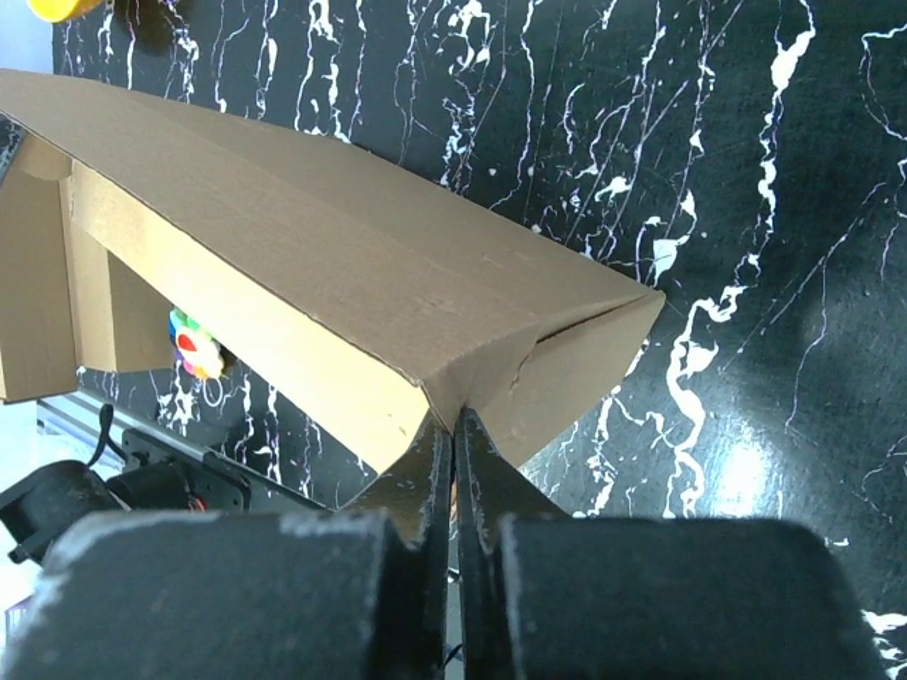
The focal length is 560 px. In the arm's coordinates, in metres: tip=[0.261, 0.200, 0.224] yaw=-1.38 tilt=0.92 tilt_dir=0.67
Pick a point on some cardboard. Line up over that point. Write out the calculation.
Cardboard: pixel (376, 293)
Where the gripper would land: (640, 351)
Error right in the image: about -0.017 m
Error up in the image: about 0.034 m
Image right, in the arm's axes = (cos(yaw), sin(yaw)) = (cos(-1.38), sin(-1.38)) = (0.190, -0.982)
Image up, in the arm's axes = (-sin(yaw), cos(yaw)) = (0.982, 0.190)
Move = error right * image right + error up * image up = -0.017 * (0.190, -0.982) + 0.034 * (0.982, 0.190) = (0.030, 0.023) m
Target = tip + move = (0.261, 0.200) + (0.030, 0.023) = (0.291, 0.223) m
Length of the move = sqrt(0.030^2 + 0.023^2) = 0.038 m
Lined up before moving (within 0.02 m)? 0.038 >= 0.02, so no
